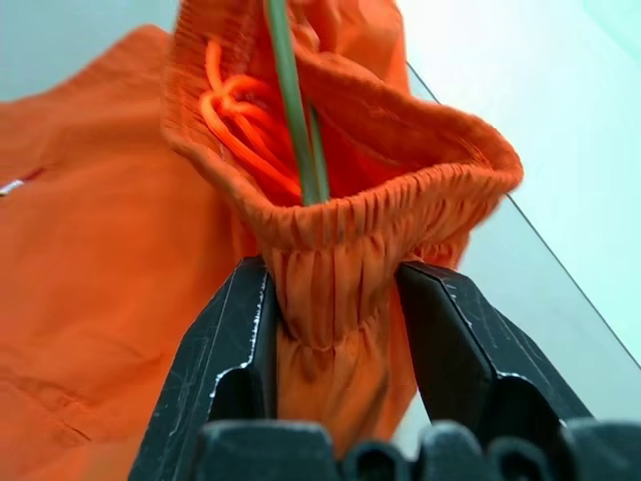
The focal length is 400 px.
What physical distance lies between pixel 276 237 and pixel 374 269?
0.067 feet

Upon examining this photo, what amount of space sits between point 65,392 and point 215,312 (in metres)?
0.144

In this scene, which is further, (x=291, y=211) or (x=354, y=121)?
(x=354, y=121)

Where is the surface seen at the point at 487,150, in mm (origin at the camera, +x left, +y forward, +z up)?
(-40, 92, 21)

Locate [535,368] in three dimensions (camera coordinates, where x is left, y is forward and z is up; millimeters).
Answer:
(-34, 60, -20)

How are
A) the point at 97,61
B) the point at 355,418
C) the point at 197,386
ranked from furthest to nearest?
the point at 97,61 > the point at 355,418 > the point at 197,386

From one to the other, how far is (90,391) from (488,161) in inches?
6.94

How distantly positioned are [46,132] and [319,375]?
235mm

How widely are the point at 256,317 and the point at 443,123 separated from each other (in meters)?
0.063

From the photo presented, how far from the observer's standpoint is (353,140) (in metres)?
0.105

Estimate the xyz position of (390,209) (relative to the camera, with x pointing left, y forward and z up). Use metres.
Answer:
(-0.014, 0.073, 0.005)

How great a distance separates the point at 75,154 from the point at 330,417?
221 mm

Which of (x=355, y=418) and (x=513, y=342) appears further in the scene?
(x=355, y=418)

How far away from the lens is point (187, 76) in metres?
0.111

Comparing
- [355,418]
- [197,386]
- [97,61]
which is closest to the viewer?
[197,386]

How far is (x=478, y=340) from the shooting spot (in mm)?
63

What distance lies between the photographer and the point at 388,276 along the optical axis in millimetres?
83

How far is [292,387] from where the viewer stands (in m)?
0.084

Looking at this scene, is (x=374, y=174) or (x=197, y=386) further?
(x=374, y=174)

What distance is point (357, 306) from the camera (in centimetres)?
8.3

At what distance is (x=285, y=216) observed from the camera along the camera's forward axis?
6.8cm

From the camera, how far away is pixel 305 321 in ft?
0.254

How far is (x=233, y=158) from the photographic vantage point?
104 millimetres
